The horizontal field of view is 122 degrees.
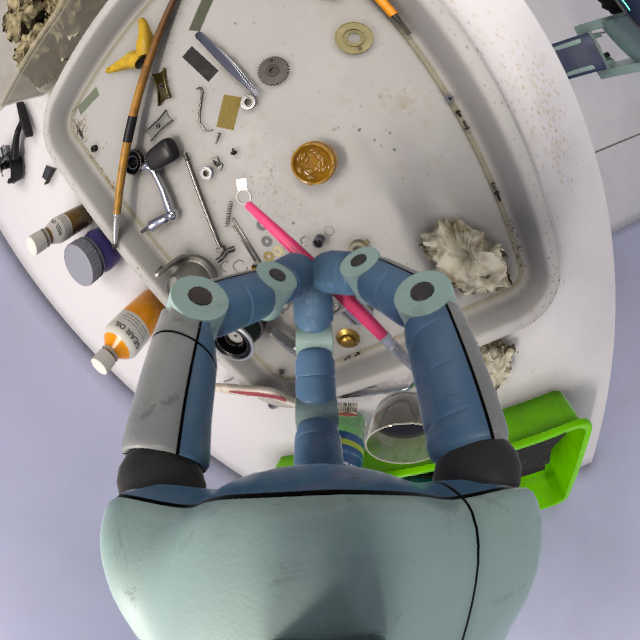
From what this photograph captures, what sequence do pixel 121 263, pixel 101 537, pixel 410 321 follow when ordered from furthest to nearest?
pixel 121 263
pixel 410 321
pixel 101 537

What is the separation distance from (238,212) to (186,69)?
13.8 cm

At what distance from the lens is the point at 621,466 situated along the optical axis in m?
0.34

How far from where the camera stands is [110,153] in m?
0.22

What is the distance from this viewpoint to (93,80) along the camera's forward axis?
0.547 feet

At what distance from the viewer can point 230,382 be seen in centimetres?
38.7

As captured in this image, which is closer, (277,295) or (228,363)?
(277,295)

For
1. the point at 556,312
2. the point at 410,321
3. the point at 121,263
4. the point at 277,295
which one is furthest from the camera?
the point at 121,263

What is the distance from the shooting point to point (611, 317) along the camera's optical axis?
0.740 ft

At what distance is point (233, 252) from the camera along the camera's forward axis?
0.869 feet

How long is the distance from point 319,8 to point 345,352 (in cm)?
31.4

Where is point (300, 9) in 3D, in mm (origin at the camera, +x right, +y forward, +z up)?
(-14, 132, 222)

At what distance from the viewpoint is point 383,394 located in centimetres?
34.8

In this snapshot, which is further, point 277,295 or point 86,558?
point 86,558

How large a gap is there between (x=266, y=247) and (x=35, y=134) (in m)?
0.36

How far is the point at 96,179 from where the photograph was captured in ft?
0.75

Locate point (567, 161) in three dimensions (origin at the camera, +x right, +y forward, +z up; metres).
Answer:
(0.200, 0.160, 0.128)

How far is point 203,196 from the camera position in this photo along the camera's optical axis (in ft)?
0.77

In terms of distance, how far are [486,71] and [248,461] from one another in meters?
0.65

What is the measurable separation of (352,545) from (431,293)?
0.225ft

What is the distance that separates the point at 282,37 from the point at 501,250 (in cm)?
23.5

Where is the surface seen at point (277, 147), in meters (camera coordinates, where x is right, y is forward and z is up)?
(-0.033, 0.203, 0.132)

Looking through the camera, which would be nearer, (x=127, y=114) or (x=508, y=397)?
(x=127, y=114)
